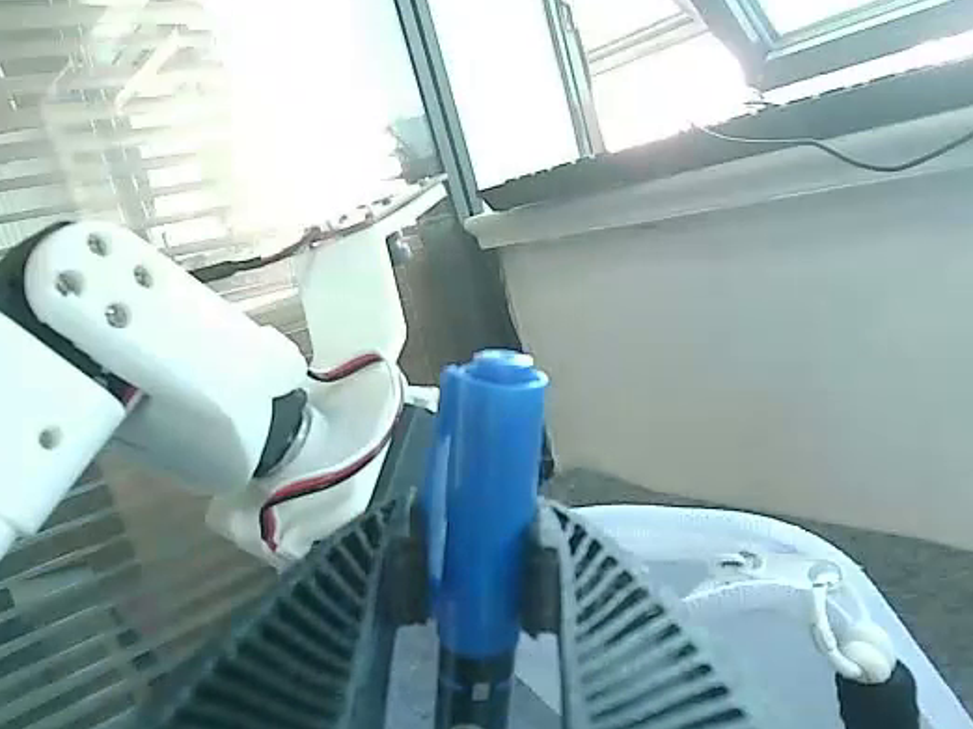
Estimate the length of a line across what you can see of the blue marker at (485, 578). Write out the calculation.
Physical span ~ 1.3 cm
Endpoints: (431, 574), (521, 582)
Span in the image = sqrt((521 - 431)**2 + (582 - 574)**2) = 90 px
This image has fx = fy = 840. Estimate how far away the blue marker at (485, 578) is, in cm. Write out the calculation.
Depth = focal length * physical span / span in the image = 840 * 1.3 / 90 = 12.1 cm
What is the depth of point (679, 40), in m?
1.233
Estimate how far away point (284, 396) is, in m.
0.192
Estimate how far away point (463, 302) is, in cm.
81.2
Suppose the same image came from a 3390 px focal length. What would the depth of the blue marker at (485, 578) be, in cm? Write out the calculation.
Depth = focal length * physical span / span in the image = 3390 * 1.3 / 90 = 49.0 cm
